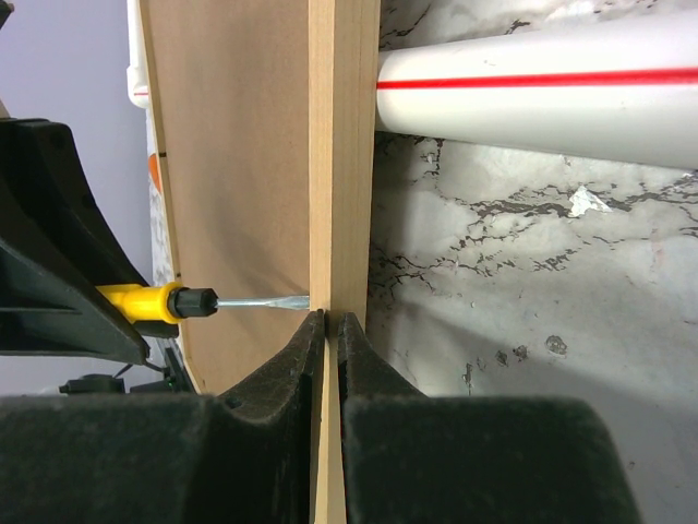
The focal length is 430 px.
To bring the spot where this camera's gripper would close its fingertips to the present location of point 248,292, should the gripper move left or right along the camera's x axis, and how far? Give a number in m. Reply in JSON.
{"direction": "left", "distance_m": 0.055}

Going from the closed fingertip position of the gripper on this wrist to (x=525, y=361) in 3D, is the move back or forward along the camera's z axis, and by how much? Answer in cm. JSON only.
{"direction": "back", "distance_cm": 2.7}

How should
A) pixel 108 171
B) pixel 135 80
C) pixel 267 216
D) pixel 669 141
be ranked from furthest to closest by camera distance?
pixel 108 171 → pixel 135 80 → pixel 267 216 → pixel 669 141

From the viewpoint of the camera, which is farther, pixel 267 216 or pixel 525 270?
pixel 267 216

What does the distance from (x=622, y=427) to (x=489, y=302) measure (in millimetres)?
47

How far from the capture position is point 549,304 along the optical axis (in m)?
0.114

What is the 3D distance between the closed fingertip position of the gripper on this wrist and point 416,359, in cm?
3.7

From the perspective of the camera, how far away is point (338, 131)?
0.424 ft

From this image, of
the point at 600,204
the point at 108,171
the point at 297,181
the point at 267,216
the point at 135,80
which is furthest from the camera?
the point at 108,171

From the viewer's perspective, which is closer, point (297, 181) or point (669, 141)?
point (669, 141)

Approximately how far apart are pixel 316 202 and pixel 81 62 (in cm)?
71.5

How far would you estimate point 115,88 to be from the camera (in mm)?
683

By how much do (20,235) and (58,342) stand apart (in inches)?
2.13

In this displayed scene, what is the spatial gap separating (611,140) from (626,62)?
0.014 metres

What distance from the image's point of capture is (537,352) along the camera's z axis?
0.389 feet

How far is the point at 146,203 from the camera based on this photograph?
2.492 feet

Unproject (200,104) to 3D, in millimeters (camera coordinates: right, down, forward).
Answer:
(-102, -108, 285)

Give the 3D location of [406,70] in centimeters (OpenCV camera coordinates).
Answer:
(1.5, -5.3, 11.7)

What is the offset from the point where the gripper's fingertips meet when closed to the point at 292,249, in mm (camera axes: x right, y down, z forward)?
(-20, -26, 38)

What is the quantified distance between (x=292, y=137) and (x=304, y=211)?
31 mm

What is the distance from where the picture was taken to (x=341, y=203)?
0.445ft

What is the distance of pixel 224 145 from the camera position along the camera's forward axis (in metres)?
0.253

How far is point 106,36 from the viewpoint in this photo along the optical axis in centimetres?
65.7

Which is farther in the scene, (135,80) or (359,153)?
(135,80)

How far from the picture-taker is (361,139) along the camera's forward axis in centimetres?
13.3

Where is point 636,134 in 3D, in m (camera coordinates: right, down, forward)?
(0.050, -0.023, 0.075)

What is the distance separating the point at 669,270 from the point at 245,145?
0.621 ft
